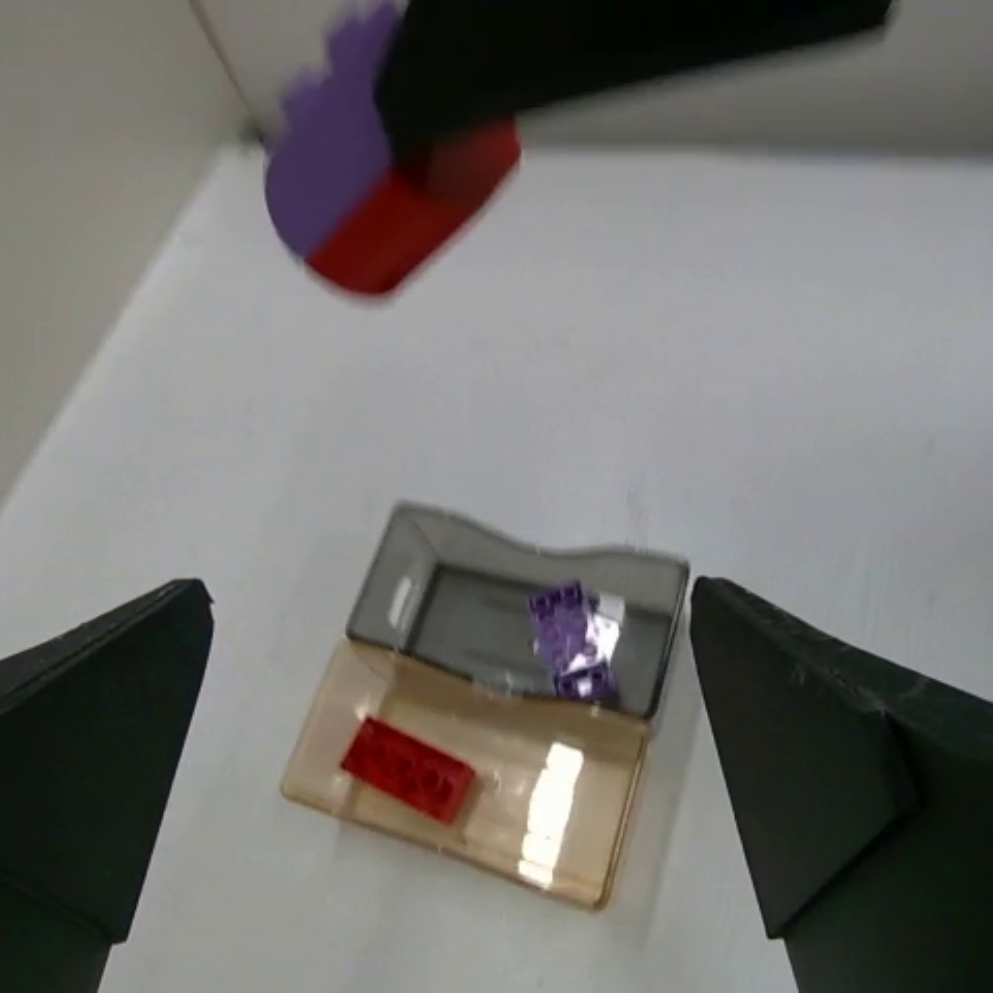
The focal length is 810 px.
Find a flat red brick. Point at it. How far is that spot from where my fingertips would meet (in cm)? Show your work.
Where the fingertips would meet: pixel (443, 596), depth ≈ 14.9 cm
Flat red brick: pixel (410, 768), depth ≈ 41.8 cm
Forward = object depth − fingertip depth = 41.8 − 14.9 = 26.9 cm
Right of the fingertips ≈ -2.8 cm
Down from the fingertips ≈ 11.8 cm
Straight-line distance = √(forward² + right² + down²) = √(26.9² + (-2.8)² + 11.8²) = 29.5 cm
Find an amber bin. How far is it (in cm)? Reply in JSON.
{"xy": [574, 838], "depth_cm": 40.2}
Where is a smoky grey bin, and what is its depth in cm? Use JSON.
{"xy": [431, 600], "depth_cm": 48.2}
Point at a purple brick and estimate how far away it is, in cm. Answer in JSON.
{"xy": [574, 640], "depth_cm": 43.0}
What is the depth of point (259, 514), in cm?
54.4
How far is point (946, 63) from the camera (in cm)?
53.5
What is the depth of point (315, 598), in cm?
50.4
